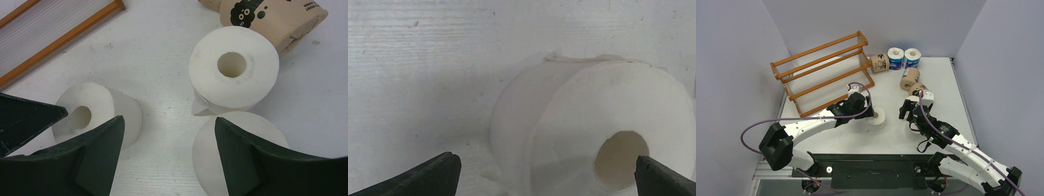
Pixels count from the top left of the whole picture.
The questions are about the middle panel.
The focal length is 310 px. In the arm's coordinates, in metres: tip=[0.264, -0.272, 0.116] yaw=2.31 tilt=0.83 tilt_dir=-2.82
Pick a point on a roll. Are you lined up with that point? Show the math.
Roll: at (599, 171)
Going straight down, the gripper lands at: (542, 158)
Error right in the image ≈ 0.034 m
Error up in the image ≈ -0.011 m
Image right, in the arm's axes = (cos(yaw), sin(yaw)) = (cos(2.31), sin(2.31)) = (-0.674, 0.739)
Image up, in the arm's axes = (-sin(yaw), cos(yaw)) = (-0.739, -0.674)
Move = error right × image right + error up × image up = 0.034 × (-0.674, 0.739) + (-0.011) × (-0.739, -0.674) = (-0.015, 0.033) m
Goal = tip + move = (0.264, -0.272) + (-0.015, 0.033) = (0.249, -0.239) m
Distance to move = √((-0.015)² + 0.033²) = 0.036 m
Lined up (within 0.02 m)? 0.036 ≥ 0.02, so no
